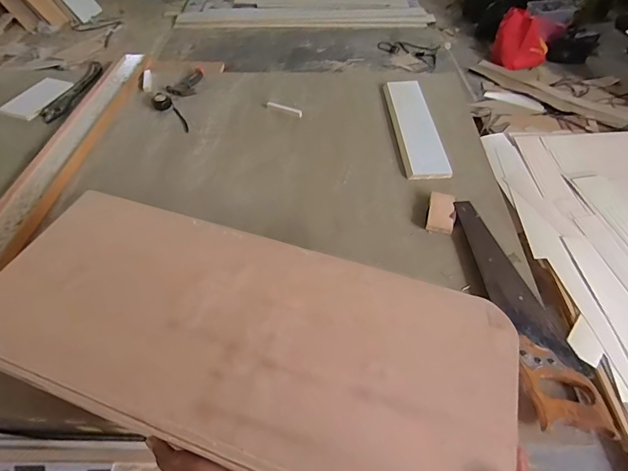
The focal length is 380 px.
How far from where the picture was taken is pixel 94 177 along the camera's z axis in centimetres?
102.1

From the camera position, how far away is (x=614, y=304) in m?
1.53

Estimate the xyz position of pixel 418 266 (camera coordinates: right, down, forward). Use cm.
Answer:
(23.8, 7.1, 85.2)

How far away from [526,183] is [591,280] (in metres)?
0.63

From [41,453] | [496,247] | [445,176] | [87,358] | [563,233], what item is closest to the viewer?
[87,358]

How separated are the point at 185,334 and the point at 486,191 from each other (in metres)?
0.79

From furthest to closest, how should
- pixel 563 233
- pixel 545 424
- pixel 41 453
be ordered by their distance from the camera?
1. pixel 563 233
2. pixel 41 453
3. pixel 545 424

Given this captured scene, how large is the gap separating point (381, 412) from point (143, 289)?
0.41 metres

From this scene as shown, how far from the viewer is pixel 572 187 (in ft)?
6.42

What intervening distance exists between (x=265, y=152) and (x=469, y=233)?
0.59m

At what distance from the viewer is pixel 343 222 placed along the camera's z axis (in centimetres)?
93.0

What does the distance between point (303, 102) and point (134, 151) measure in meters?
0.55

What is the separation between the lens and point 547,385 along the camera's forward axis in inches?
25.57

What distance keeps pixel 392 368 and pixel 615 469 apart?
1.22 metres

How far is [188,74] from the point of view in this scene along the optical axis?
1339mm

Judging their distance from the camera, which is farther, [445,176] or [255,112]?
[255,112]

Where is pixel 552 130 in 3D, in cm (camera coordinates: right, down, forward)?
(148.1, -65.4, 233.2)

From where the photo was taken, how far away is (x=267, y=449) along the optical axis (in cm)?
48.2

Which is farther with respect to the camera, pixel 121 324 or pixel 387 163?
pixel 387 163

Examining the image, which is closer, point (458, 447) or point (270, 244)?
point (458, 447)

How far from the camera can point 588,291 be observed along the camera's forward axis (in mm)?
1577

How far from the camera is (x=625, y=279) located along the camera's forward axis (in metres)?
1.58

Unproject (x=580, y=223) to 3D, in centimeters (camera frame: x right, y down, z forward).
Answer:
(125.8, -5.7, 177.4)
